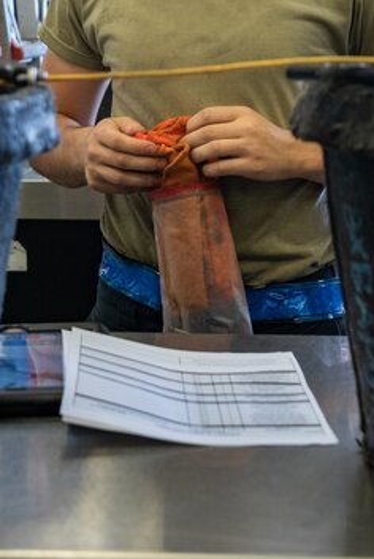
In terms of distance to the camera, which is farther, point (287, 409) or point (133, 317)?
point (133, 317)

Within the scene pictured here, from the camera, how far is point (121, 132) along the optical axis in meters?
1.36

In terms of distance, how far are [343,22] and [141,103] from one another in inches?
11.6

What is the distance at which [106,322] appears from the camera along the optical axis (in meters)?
1.68

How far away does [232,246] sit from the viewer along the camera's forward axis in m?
1.37

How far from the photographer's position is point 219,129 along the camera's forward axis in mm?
1351

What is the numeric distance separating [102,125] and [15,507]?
0.74 meters

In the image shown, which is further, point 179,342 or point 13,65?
point 179,342

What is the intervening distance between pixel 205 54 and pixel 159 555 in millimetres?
968

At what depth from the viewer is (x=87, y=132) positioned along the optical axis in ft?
5.28

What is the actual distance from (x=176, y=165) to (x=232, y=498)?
67 centimetres

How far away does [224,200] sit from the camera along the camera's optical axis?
1.48 meters

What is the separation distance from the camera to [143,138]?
1349 millimetres

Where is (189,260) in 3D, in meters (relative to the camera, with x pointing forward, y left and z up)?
(1.35, 0.00, 0.02)

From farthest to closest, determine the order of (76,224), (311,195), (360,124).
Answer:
1. (76,224)
2. (311,195)
3. (360,124)

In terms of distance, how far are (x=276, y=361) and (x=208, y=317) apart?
336mm

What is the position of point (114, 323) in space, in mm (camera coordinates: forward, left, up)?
(1659, 101, -61)

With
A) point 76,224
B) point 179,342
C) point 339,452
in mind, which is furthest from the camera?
point 76,224

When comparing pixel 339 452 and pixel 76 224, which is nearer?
pixel 339 452

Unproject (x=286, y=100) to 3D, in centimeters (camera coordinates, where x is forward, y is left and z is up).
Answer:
(156, -13, 24)

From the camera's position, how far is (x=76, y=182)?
5.55 ft

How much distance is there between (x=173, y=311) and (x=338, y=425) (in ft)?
1.73

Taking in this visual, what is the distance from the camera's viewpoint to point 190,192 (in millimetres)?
1359
